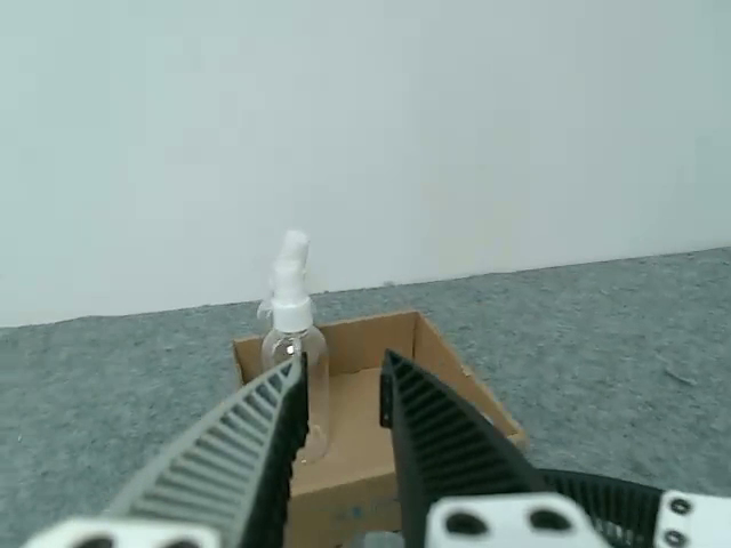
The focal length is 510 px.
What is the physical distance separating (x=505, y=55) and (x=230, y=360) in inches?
15.76

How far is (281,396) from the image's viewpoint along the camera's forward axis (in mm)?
108

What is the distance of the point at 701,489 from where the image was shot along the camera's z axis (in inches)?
13.76

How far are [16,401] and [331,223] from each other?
1.042 feet

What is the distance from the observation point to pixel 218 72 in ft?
1.486

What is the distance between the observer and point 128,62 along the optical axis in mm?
430

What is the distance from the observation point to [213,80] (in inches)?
17.89

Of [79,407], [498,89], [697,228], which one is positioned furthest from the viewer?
[697,228]

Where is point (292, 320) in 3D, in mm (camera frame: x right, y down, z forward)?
(-43, 26, 307)

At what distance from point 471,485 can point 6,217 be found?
50.5cm

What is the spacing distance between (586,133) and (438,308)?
0.267 meters

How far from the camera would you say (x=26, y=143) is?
0.433m

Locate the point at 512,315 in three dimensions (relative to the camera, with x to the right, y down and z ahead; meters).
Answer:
(0.154, 0.041, 0.541)

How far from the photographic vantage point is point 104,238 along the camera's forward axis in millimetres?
487

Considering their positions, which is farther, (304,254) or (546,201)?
(546,201)

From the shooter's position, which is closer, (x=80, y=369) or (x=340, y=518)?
(x=340, y=518)

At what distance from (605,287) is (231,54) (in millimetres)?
478

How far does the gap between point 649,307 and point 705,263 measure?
186 millimetres

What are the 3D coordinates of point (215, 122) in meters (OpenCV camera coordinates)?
(-0.137, -0.140, 0.470)

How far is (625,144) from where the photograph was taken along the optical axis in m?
0.612

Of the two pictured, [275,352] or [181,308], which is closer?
[275,352]

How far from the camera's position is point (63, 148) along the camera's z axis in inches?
17.46

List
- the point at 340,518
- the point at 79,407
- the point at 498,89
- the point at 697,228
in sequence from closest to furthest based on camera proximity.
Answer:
the point at 340,518 < the point at 79,407 < the point at 498,89 < the point at 697,228
